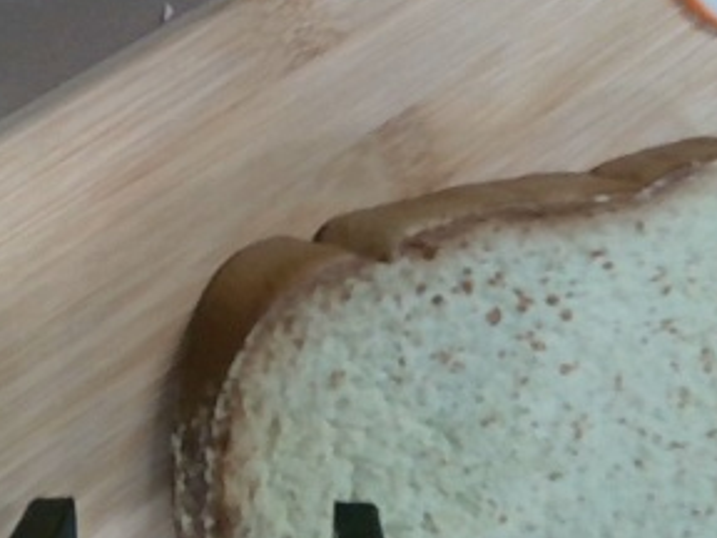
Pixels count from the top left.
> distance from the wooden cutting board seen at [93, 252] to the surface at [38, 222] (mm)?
11 mm
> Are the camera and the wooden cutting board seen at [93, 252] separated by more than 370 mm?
no
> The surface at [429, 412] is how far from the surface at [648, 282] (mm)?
61 mm
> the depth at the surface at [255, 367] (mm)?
170 mm
